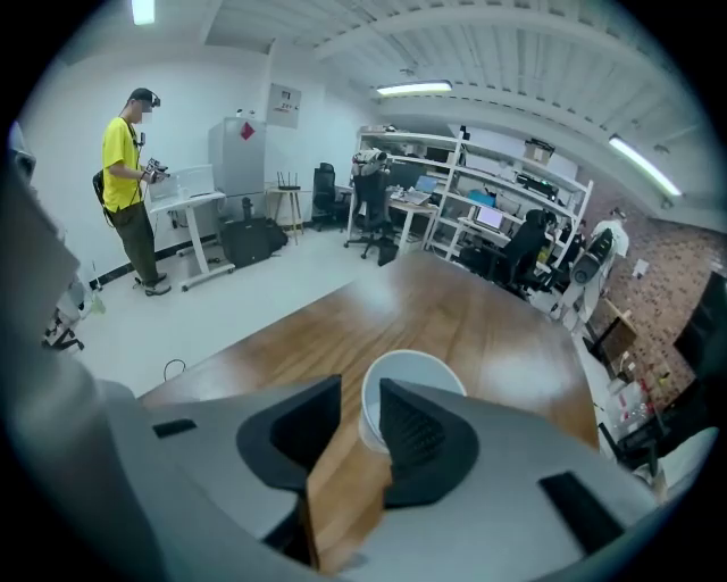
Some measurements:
Input: How far does the wooden table at x=454, y=314 lie from the point of view of this shot?
Output: 0.3 metres
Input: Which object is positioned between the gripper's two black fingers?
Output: A white cup
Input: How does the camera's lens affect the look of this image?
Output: It gives a wide fisheye view with curved lines and dark, rounded corners.
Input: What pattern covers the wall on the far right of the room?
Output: A brick pattern
